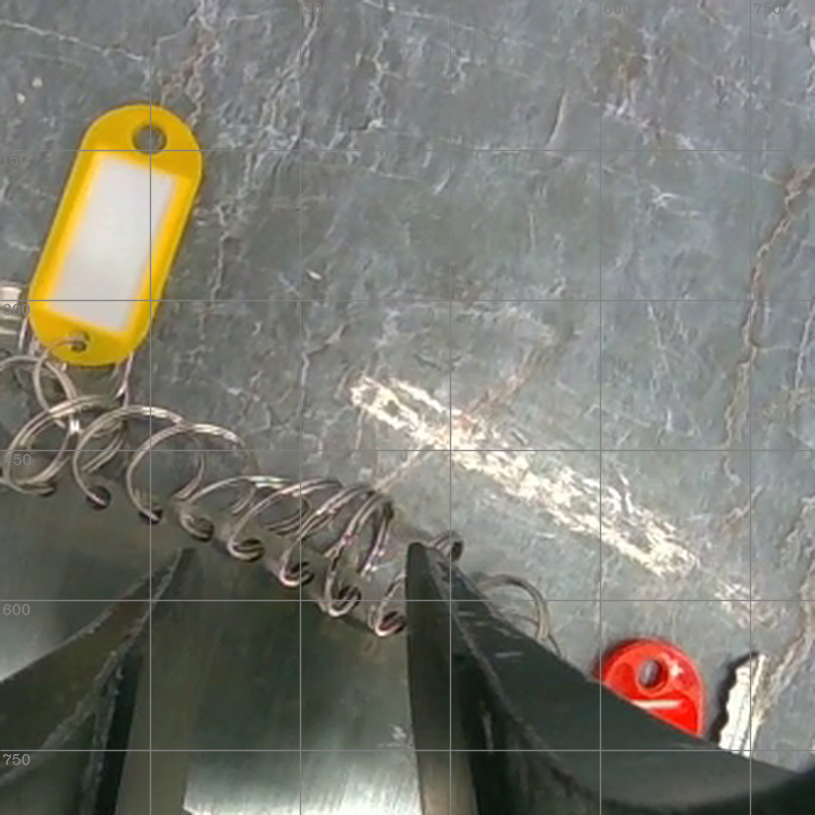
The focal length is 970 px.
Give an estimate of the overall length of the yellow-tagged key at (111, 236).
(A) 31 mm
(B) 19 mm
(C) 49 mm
(C) 49 mm
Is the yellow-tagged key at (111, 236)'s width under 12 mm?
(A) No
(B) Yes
(A) No
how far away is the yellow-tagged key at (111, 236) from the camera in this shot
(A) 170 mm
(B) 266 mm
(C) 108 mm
(A) 170 mm
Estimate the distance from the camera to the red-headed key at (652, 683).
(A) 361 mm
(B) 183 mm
(B) 183 mm
